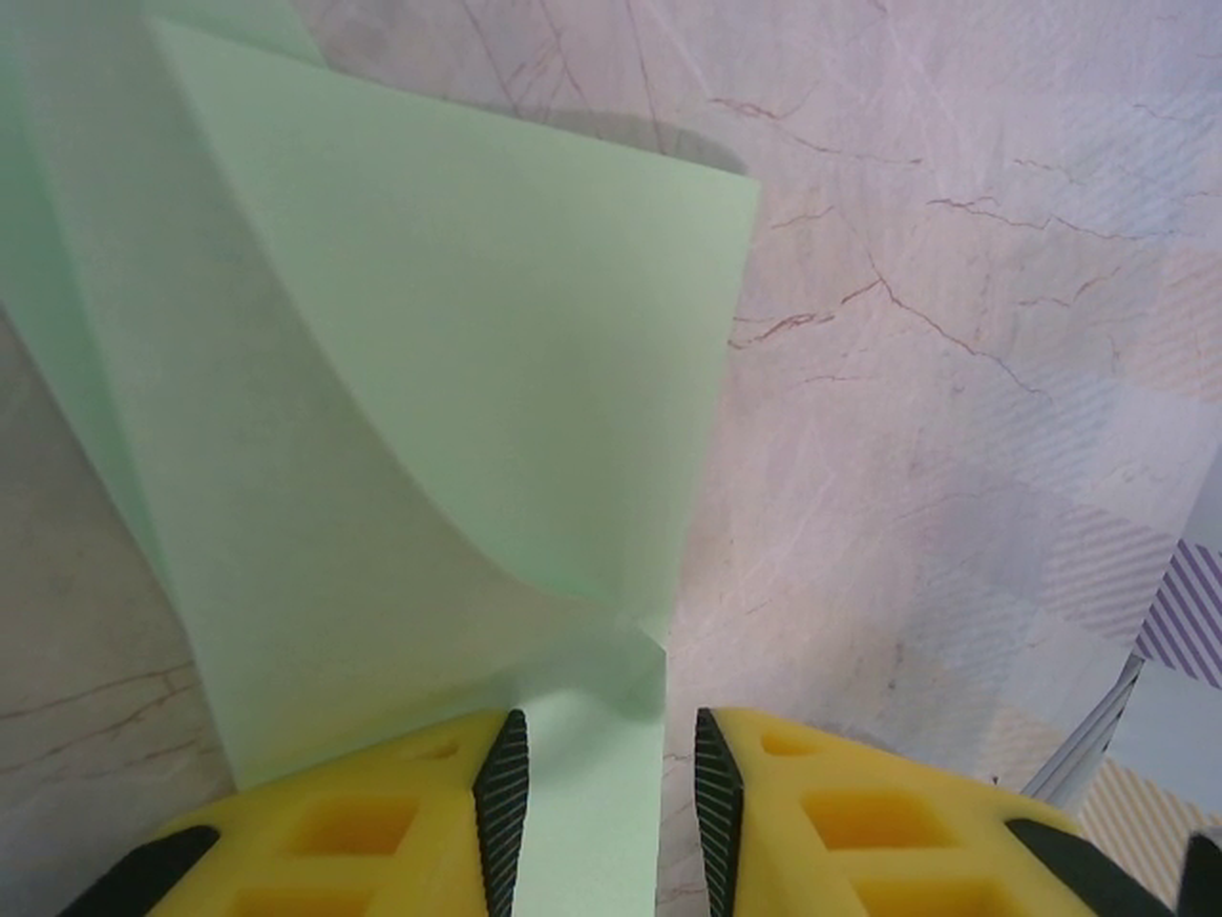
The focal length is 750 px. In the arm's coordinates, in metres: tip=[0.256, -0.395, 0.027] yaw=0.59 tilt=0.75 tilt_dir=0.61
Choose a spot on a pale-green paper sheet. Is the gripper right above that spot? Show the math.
Pale-green paper sheet: pixel (375, 344)
Where the gripper would land: (559, 706)
Offset right in the picture ≈ -0.018 m
Offset up in the picture ≈ 0.053 m
Picture right, in the arm's axes = (cos(yaw), sin(yaw)) = (cos(0.59), sin(0.59)) = (0.831, 0.556)
Picture up, in the arm's axes = (-sin(yaw), cos(yaw)) = (-0.556, 0.831)
Move = offset right * picture right + offset up * picture up = -0.018 * (0.831, 0.556) + 0.053 * (-0.556, 0.831) = (-0.044, 0.034) m
New position = tip + move = (0.256, -0.395) + (-0.044, 0.034) = (0.212, -0.361) m
Distance to move = sqrt((-0.044)^2 + 0.034^2) = 0.056 m
Lined up (within 0.02 m)? 0.056 >= 0.02, so no
